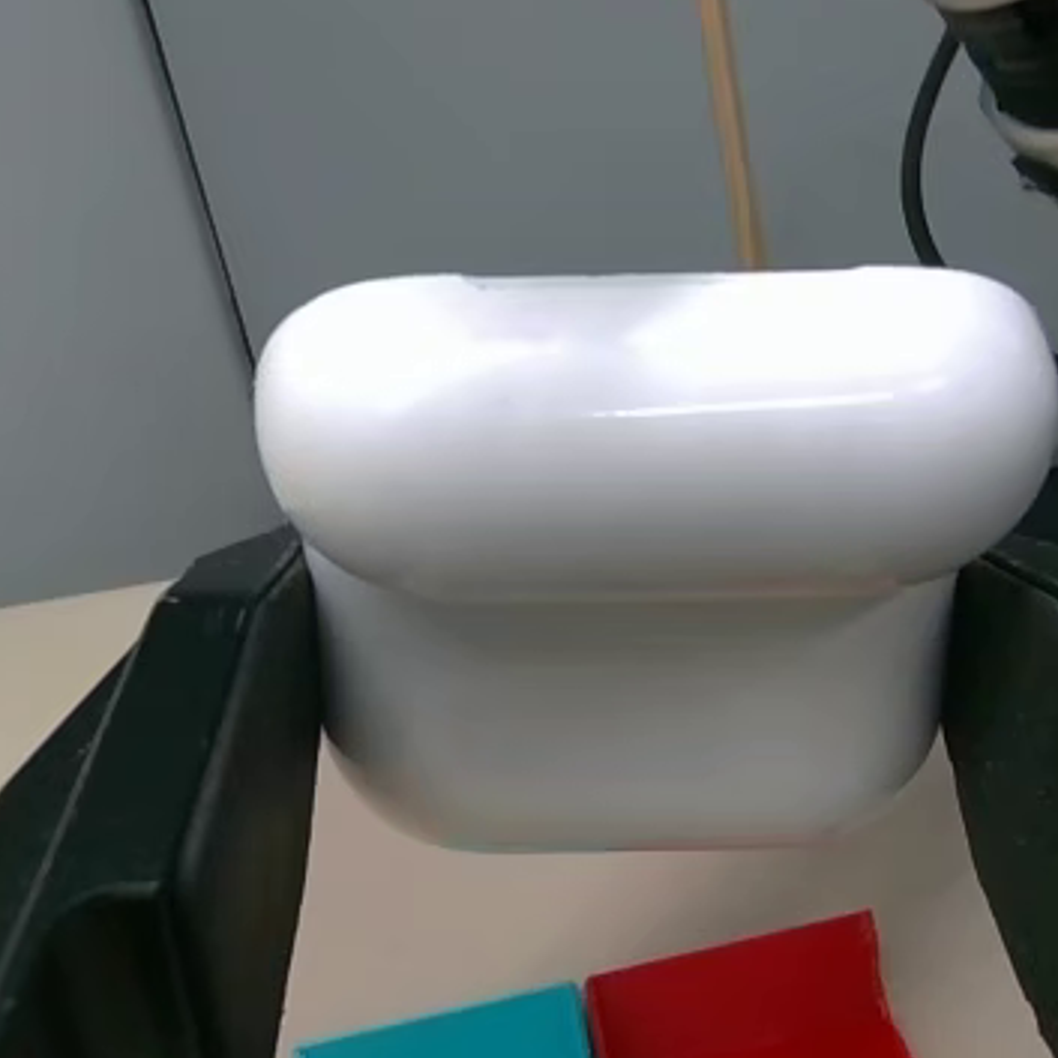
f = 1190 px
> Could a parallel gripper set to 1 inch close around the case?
no
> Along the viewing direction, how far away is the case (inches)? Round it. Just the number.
3
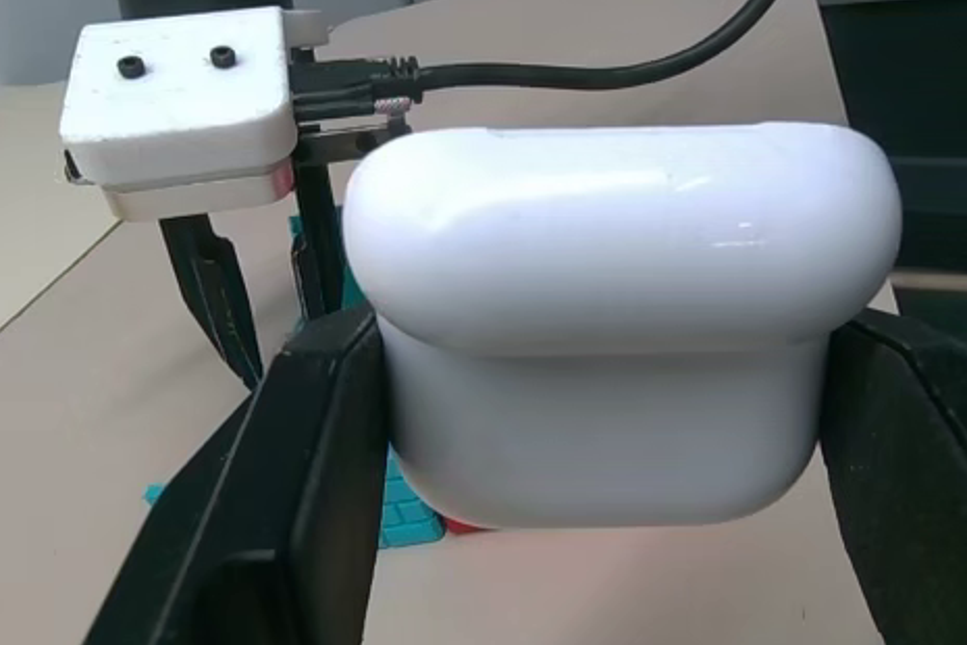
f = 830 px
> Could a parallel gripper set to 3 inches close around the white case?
yes
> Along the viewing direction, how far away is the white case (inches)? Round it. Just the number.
3
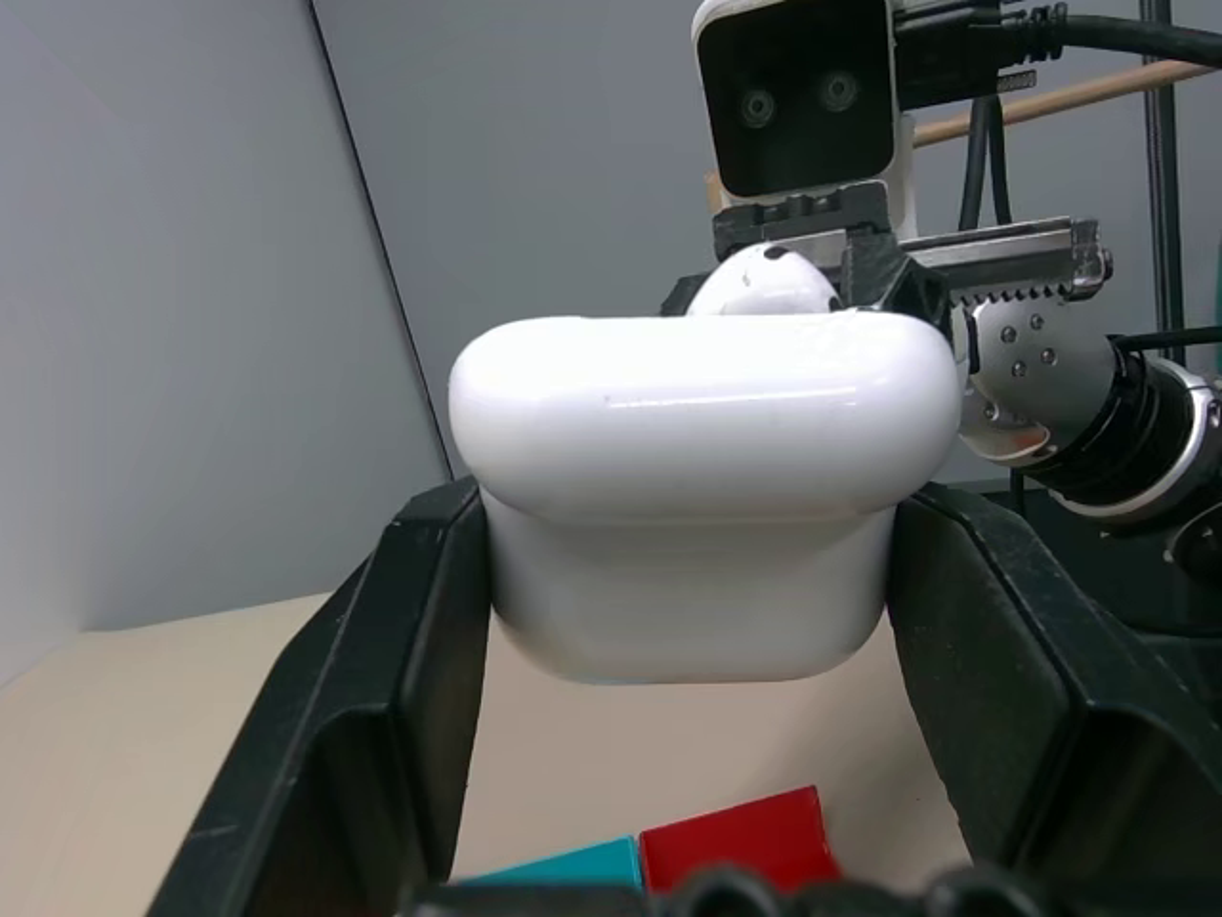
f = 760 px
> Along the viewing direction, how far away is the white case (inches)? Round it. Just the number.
3
